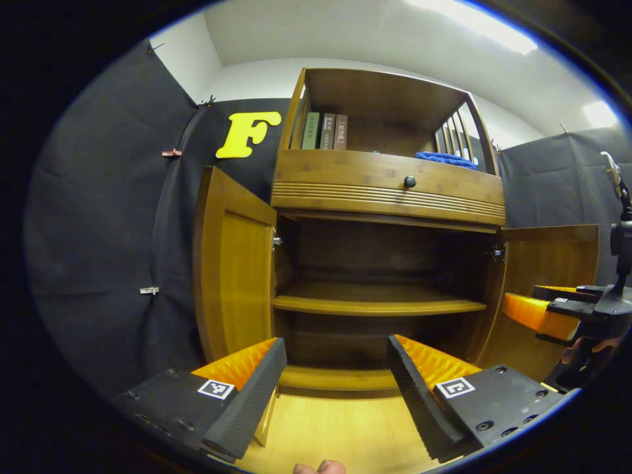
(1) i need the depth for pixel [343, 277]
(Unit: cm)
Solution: 75.6 cm.
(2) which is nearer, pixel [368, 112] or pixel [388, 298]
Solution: Pixel [388, 298].
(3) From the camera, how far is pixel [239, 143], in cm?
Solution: 89.8 cm.
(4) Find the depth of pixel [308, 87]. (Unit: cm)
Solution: 60.6 cm.
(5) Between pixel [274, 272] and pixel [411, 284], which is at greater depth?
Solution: Pixel [411, 284].
